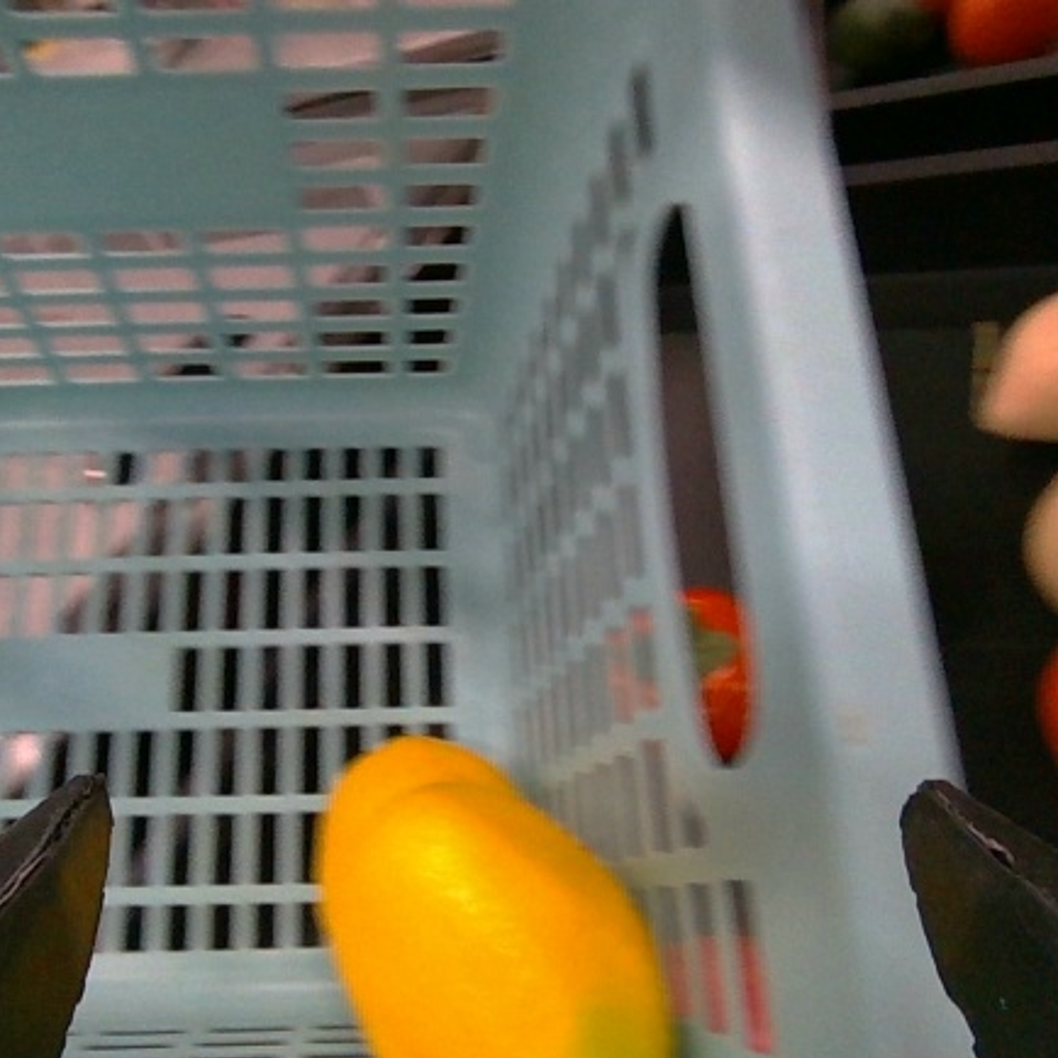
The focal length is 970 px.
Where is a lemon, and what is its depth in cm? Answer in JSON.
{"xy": [493, 951], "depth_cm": 19.5}
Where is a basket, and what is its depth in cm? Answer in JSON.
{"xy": [152, 383], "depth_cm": 33.7}
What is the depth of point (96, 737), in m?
0.322
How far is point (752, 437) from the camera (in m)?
0.156
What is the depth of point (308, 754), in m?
0.325
